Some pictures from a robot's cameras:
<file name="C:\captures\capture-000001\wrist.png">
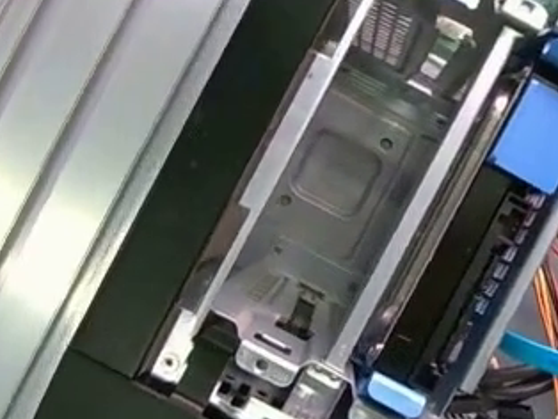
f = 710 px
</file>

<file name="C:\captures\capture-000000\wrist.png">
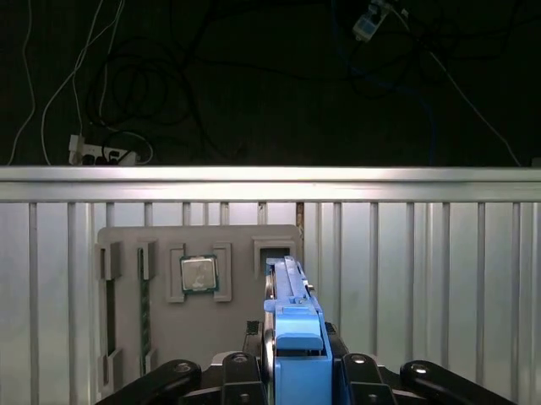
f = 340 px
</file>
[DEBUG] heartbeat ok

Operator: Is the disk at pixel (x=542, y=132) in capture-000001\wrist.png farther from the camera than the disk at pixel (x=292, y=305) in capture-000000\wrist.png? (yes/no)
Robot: Yes
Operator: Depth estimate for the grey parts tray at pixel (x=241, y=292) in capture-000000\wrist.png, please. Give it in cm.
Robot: 34.5 centimetres
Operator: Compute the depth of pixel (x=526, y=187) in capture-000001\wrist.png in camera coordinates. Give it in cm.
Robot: 19.5 centimetres
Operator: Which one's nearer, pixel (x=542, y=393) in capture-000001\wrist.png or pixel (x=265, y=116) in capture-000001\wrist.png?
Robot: Pixel (x=265, y=116) in capture-000001\wrist.png
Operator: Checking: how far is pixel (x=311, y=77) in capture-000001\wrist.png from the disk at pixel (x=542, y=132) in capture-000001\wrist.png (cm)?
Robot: 6.6 centimetres
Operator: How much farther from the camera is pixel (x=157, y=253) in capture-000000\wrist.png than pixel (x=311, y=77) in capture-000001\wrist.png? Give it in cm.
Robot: 15.4 centimetres
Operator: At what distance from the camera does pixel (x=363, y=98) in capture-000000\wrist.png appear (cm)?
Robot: 120.5 centimetres
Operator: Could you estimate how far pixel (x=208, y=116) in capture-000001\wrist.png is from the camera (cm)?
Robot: 18.1 centimetres
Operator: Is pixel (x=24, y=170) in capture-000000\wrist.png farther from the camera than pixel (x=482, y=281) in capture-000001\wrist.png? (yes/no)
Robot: Yes
